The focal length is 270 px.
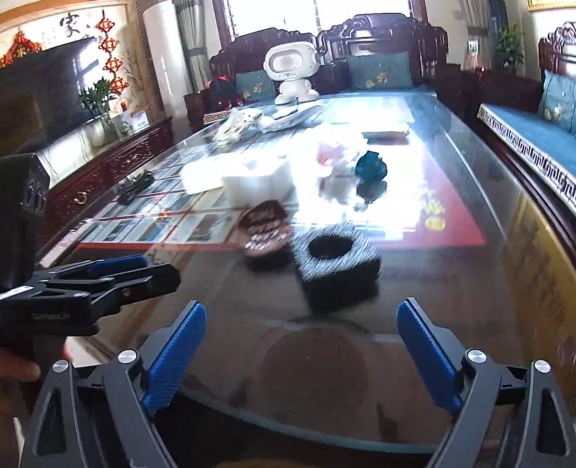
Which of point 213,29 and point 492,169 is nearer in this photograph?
point 492,169

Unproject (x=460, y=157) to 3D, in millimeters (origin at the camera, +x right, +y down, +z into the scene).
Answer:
(321, -144, 403)

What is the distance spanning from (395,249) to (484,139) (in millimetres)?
1453

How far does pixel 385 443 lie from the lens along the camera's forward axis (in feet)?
0.379

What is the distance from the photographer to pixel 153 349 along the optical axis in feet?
0.255

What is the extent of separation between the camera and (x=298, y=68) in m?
1.029

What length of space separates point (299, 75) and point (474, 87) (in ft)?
3.726

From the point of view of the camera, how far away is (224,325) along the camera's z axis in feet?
0.715

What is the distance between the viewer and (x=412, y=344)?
0.091m

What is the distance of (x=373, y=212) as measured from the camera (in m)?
0.310

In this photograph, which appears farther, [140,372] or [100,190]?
[100,190]

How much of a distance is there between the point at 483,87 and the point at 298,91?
1.141 metres

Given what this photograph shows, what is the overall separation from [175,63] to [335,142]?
2637 mm

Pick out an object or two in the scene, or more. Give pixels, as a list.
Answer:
- TV [22, 101]

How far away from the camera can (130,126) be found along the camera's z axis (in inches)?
74.76

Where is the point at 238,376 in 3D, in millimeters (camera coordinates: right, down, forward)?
(-39, 107, 177)

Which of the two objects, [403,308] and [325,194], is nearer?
[403,308]

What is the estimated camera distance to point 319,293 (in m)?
0.212
